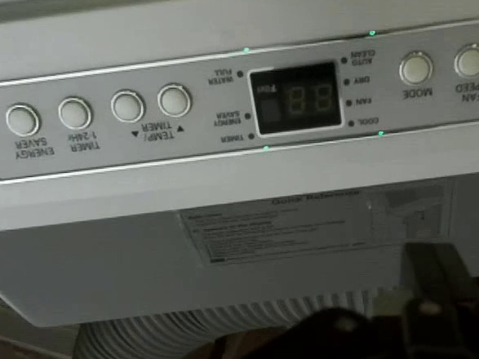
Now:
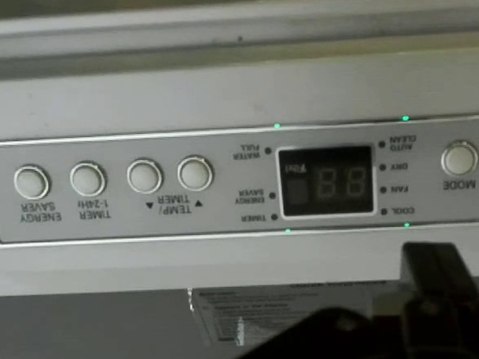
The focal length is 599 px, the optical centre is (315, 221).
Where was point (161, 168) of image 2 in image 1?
[142, 98]
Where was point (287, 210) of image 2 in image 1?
[262, 129]
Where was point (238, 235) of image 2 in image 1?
[220, 155]
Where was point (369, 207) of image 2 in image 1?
[337, 120]
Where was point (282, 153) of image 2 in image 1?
[253, 76]
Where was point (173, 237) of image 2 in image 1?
[159, 163]
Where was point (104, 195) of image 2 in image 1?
[91, 127]
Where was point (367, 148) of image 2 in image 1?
[331, 65]
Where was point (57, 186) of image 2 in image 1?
[47, 122]
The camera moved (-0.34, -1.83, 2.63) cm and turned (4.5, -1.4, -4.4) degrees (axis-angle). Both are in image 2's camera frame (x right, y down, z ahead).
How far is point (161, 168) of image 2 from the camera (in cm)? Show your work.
Same point in image 1: (142, 98)
Lens distortion: small
With the camera's turn undone = (142, 98) rotated by (-4.5, 1.4, 4.4) degrees = (168, 135)
Disparity in y = 135 − 168 = -33 px
Pixels from centre = 135 − 221 = -86 px
Depth = (focal length × move down − pixels from centre × move ahead) / disparity = (599 × (-1.83) − (-86) × 2.63) / (-33) = (-1096.17 − (-226.18)) / (-33) = -869.99 / (-33) = 26.4 cm
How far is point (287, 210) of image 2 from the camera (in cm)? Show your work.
Same point in image 1: (262, 129)
Lens distortion: small
With the camera's turn undone = (262, 129) rotated by (-4.5, 1.4, 4.4) degrees = (282, 174)
Disparity in y = 174 − 210 = -36 px
Pixels from centre = 174 − 221 = -47 px
Depth = (focal length × move down − pixels from centre × move ahead) / disparity = (599 × (-1.83) − (-47) × 2.63) / (-36) = (-1096.17 − (-123.61)) / (-36) = -972.56 / (-36) = 27.0 cm
